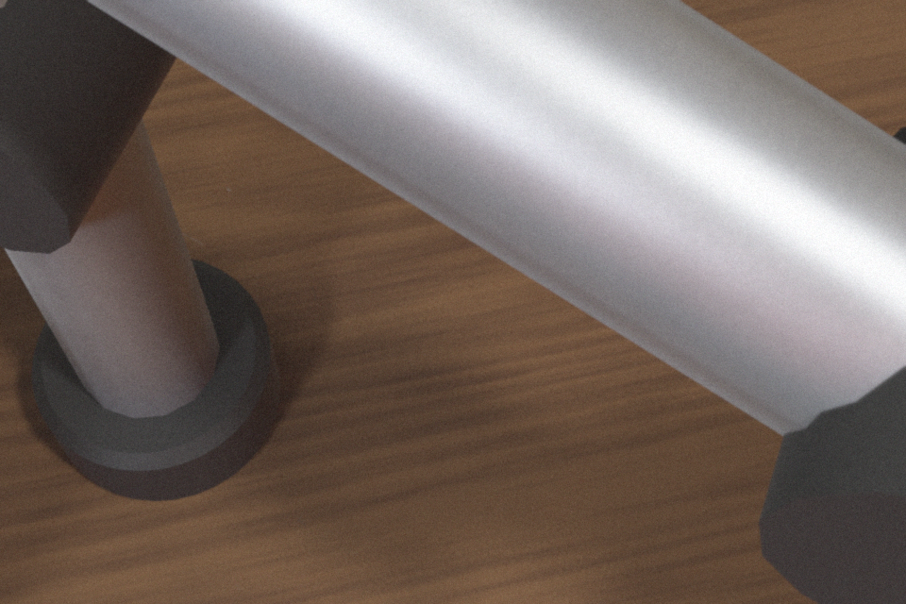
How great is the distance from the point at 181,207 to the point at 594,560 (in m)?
0.191

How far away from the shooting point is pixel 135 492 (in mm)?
440

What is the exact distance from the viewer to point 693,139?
6.94 inches

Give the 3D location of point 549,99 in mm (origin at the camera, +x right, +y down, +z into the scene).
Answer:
(12, -25, 175)

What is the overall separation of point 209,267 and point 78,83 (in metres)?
0.171

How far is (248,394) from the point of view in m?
0.430

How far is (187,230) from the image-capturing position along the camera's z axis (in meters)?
0.496

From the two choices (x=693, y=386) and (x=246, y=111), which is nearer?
(x=693, y=386)

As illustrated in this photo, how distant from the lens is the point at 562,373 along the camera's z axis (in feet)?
1.544

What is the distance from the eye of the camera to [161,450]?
1.381 ft

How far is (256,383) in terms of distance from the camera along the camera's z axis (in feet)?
1.420

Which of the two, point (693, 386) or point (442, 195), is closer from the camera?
point (442, 195)

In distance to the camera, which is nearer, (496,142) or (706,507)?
(496,142)

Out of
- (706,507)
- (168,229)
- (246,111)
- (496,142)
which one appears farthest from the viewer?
(246,111)

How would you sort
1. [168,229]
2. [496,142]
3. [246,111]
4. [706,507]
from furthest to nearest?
[246,111] > [706,507] > [168,229] > [496,142]

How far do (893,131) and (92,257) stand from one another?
0.307 metres

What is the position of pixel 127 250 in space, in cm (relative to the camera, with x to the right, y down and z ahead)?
(-8.0, -1.3, 34.6)

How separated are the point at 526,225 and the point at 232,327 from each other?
26.8 cm

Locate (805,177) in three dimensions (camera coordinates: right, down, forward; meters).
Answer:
(0.044, -0.016, 0.178)

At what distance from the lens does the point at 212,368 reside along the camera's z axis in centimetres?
43.0

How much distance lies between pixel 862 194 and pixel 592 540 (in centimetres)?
27.9

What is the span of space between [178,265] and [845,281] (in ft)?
0.767

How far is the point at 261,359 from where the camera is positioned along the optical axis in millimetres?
436
